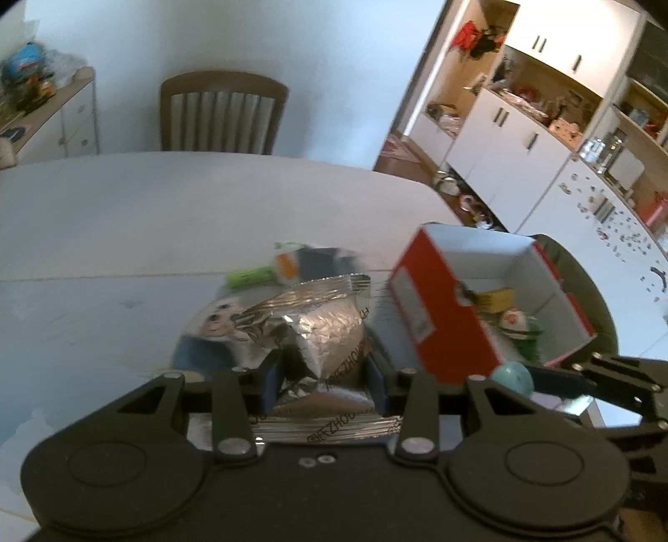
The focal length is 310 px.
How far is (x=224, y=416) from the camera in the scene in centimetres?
6.8

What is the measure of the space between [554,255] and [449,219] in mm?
383

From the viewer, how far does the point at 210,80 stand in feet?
2.582

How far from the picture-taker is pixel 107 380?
0.738 feet

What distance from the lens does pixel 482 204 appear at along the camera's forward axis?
216.9 centimetres

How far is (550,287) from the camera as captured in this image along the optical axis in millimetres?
412

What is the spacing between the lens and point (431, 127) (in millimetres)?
2555

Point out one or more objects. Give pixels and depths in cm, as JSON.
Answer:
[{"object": "silver foil bag", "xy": [322, 334], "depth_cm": 12.5}]

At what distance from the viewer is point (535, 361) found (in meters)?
0.397

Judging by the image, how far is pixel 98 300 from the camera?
270mm

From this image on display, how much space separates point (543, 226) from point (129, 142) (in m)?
2.297

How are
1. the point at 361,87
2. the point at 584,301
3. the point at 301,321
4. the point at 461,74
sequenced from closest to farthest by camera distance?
1. the point at 301,321
2. the point at 584,301
3. the point at 361,87
4. the point at 461,74

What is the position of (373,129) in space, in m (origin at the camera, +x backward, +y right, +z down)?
(-1.254, 0.184, -0.669)

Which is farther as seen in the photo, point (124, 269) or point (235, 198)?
point (235, 198)

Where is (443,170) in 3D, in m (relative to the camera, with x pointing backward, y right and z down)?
(-2.495, 0.996, -0.960)

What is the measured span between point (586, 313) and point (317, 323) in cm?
80.6

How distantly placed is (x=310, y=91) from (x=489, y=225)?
1.671m

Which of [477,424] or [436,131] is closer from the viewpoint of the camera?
[477,424]
